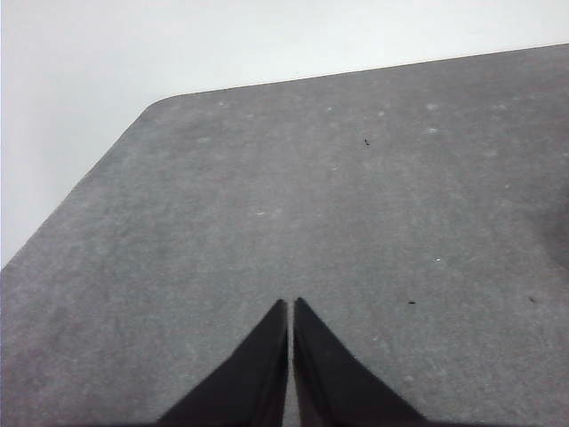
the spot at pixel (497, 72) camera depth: 60.0 cm
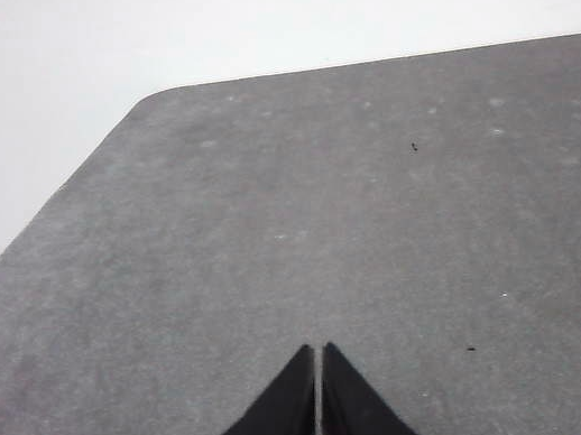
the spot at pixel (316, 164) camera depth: 47.2 cm
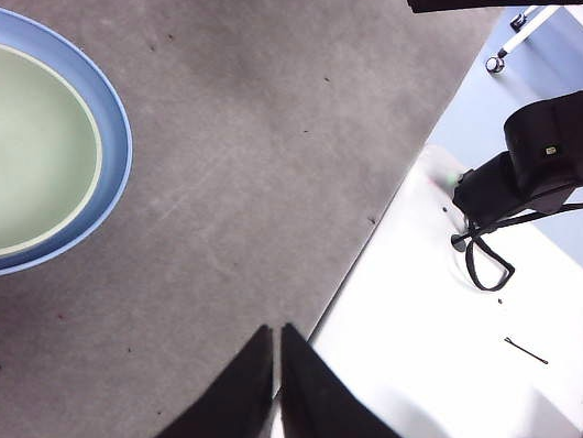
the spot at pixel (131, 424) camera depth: 30.4 cm
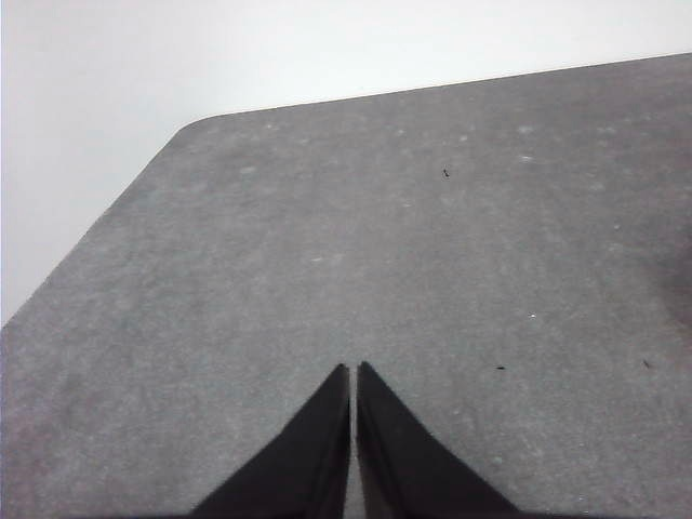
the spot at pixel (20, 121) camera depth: 72.9 cm
